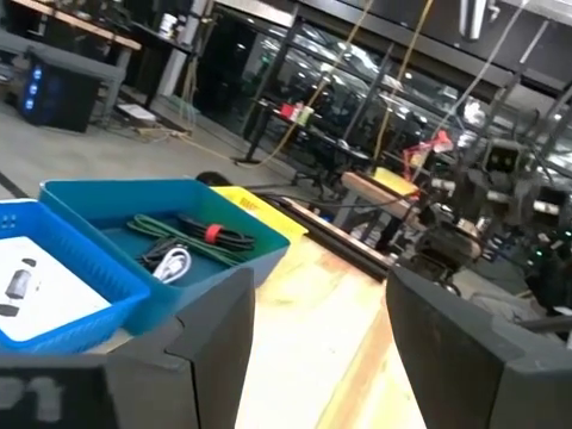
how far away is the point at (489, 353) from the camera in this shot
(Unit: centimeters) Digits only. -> 6.1
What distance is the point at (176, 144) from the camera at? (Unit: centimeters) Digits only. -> 432.4
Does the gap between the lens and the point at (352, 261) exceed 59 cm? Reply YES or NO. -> YES
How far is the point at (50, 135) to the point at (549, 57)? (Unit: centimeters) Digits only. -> 452.4
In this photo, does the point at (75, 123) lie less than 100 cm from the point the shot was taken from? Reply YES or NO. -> NO
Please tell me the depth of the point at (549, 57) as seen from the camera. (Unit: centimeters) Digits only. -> 372.1
